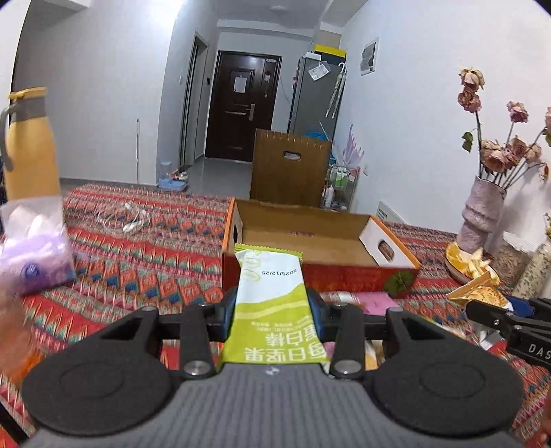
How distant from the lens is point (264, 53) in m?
3.871

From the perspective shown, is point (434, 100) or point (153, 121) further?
point (153, 121)

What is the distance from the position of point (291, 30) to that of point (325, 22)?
980mm

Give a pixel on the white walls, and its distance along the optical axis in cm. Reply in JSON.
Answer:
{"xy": [103, 103], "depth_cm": 220.9}

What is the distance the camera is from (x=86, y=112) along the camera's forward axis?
87.64 inches

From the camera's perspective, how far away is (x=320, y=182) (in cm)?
128.6

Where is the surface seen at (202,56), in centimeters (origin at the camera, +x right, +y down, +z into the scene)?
(-114.0, -275.8, 331.7)

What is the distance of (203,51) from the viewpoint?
3278mm

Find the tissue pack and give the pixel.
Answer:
(33, 248)

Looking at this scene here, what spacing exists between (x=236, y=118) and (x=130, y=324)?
487.7 cm

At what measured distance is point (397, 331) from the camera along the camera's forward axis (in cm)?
7.6

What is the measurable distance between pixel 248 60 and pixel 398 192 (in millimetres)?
3996

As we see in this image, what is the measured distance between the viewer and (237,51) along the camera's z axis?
3.822 metres

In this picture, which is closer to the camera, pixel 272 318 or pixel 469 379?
pixel 469 379

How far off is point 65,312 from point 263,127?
4744mm

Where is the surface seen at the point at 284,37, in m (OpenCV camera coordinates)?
(0.196, -3.479, 3.708)

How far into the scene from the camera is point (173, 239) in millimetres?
479

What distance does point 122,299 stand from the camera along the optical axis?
0.305 m

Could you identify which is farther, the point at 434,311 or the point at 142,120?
the point at 142,120
